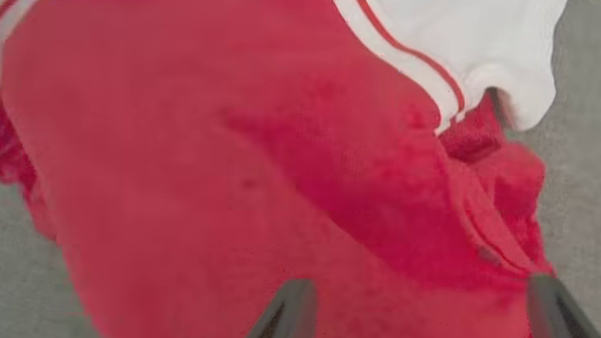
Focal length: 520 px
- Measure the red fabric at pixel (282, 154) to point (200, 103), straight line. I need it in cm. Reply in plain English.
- Roughly 3.8 centimeters.
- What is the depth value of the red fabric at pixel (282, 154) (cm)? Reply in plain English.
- 21.3 centimeters from the camera.
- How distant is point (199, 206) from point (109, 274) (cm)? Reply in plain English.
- They're about 3.9 centimeters apart.
